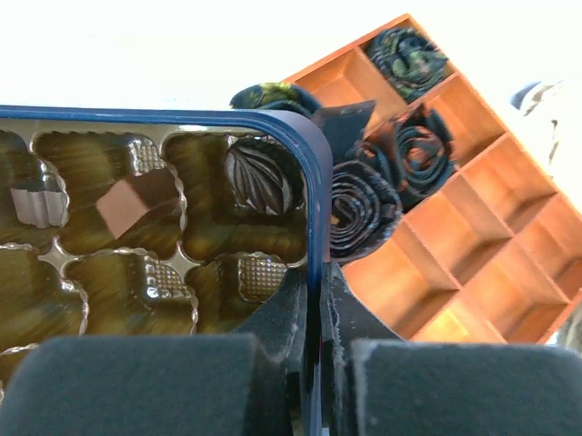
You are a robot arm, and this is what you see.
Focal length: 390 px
- the spot at pixel x=143, y=68 camera range: 40.2 centimetres
- camera range to the spot at pixel x=304, y=331: 8.0 centimetres
- the spot at pixel x=176, y=118 ↔ the spot at pixel x=301, y=184 distance: 3.9 centimetres
